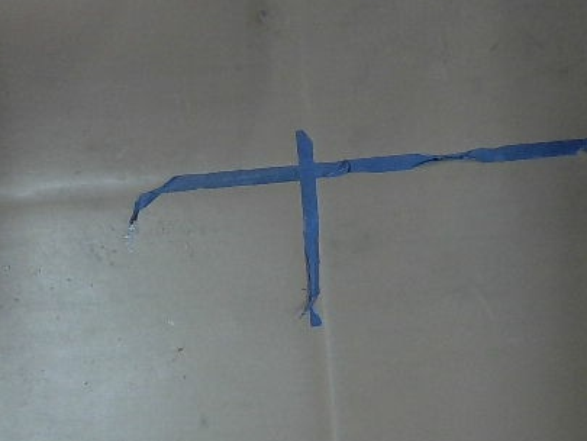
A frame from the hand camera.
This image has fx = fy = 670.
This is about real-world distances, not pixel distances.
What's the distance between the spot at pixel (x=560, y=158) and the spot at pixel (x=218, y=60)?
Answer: Approx. 0.228 m.
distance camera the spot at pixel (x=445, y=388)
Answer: Approx. 0.451 m.
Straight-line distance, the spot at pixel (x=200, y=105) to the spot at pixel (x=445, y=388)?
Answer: Approx. 0.248 m.
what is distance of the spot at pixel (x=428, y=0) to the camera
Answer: Approx. 0.431 m.
